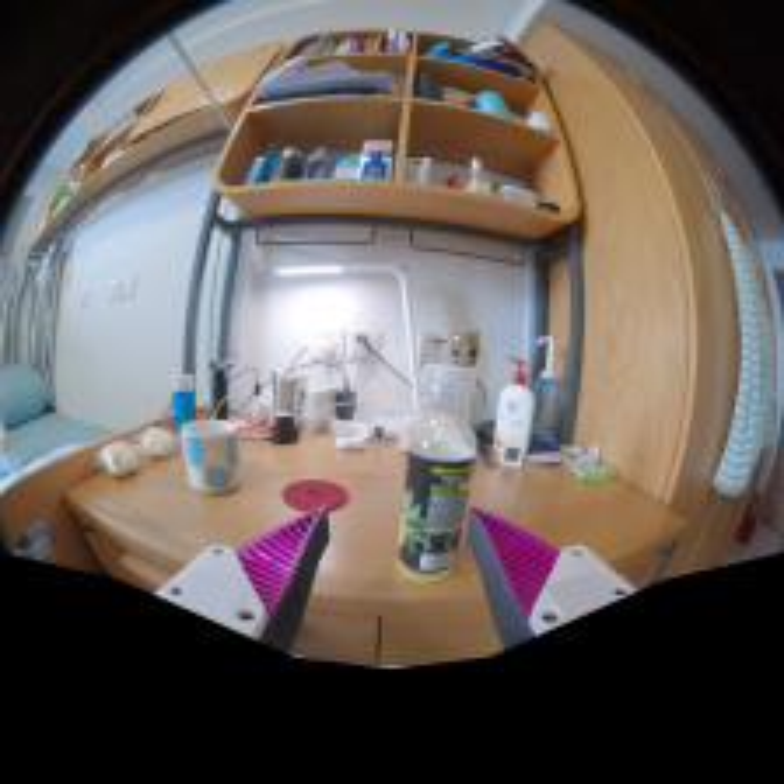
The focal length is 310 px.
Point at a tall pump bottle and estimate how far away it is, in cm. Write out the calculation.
Location: (442, 446)
Opposite edges: (406, 469), (472, 476)
Size in pixels = sqrt((472 - 406)^2 + (476 - 469)^2) = 66 px
Actual size ≈ 4.9 cm
Depth = focal length * actual size / size in pixels = 310 * 4.9 / 66 = 23.0 cm
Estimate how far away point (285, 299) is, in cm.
76.2
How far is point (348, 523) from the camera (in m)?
0.323
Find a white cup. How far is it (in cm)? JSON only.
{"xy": [211, 446], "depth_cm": 32.2}
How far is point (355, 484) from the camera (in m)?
0.432
